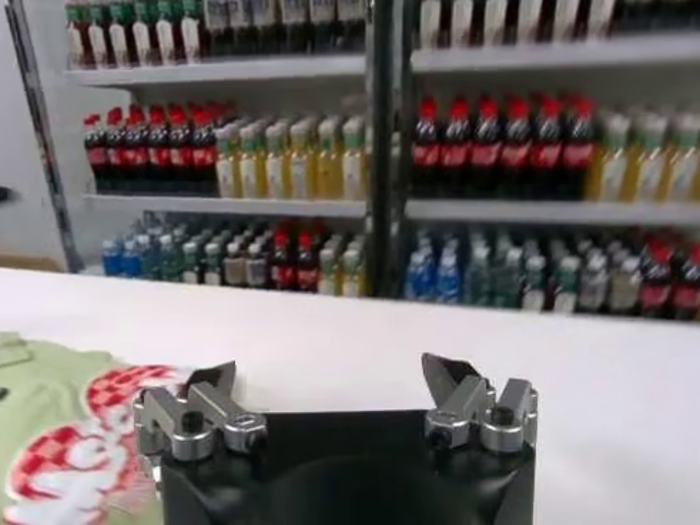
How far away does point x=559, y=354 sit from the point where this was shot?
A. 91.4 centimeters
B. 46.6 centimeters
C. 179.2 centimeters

B. 46.6 centimeters

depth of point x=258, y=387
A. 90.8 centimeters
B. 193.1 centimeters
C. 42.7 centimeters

C. 42.7 centimeters

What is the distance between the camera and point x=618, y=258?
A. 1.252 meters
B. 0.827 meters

A. 1.252 meters

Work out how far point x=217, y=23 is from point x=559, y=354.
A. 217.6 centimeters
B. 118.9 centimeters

B. 118.9 centimeters

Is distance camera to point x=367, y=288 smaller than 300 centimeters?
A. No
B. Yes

B. Yes

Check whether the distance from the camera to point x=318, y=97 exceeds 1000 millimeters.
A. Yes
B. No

A. Yes

